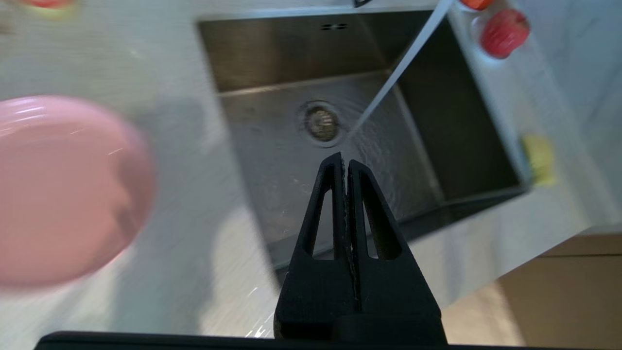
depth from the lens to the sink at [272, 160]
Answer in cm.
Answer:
About 63.8 centimeters from the camera.
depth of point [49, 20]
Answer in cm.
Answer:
About 36.2 centimeters from the camera.
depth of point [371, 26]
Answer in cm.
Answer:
About 59.8 centimeters from the camera.
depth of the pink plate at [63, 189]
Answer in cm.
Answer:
About 32.8 centimeters from the camera.
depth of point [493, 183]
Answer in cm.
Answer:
About 63.0 centimeters from the camera.
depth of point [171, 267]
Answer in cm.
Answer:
About 33.9 centimeters from the camera.
